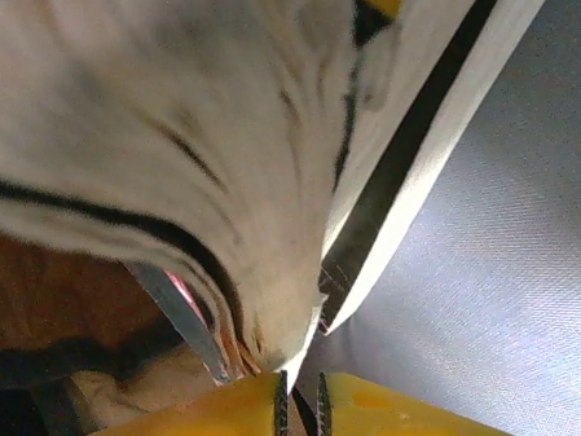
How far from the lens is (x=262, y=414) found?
73 mm

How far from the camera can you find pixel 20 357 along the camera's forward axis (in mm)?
216

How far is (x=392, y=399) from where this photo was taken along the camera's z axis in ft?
0.257

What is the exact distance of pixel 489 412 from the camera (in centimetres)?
16.4

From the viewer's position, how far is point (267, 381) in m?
0.085

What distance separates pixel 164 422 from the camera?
0.236ft

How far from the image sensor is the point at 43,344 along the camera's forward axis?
22.5cm

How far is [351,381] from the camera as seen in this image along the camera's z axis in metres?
0.085
